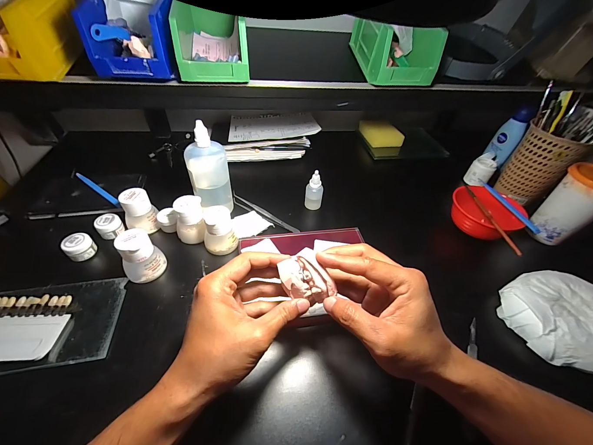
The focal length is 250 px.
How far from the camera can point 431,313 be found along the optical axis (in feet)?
0.708

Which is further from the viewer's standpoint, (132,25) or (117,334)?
(132,25)

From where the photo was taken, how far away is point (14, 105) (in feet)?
1.709

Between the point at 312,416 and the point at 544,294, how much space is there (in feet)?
1.083

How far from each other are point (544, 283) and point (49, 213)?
739 millimetres

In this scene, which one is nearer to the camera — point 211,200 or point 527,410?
point 527,410

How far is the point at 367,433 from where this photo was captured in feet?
0.815

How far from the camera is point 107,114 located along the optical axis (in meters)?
0.619

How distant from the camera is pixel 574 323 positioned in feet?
0.983

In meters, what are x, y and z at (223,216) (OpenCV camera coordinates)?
(-0.104, -0.009, 0.365)

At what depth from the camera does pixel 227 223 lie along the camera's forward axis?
0.371 meters

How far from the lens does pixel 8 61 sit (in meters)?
0.317

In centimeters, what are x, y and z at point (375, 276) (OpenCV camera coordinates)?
(7.0, 4.8, 22.6)

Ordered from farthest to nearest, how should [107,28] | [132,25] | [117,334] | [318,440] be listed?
[132,25] → [107,28] → [117,334] → [318,440]

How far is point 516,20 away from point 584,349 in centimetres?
69.5

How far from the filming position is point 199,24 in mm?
450

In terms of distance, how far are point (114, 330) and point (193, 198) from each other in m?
0.191

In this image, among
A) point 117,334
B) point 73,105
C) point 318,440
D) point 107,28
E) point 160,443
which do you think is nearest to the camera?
point 160,443

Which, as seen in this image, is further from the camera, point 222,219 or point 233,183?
point 233,183

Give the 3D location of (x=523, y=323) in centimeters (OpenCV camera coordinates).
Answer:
(28.1, 12.4, 31.4)

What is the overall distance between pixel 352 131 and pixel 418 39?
0.954ft

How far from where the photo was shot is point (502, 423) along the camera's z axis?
20.1 cm

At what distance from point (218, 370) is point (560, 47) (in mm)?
757
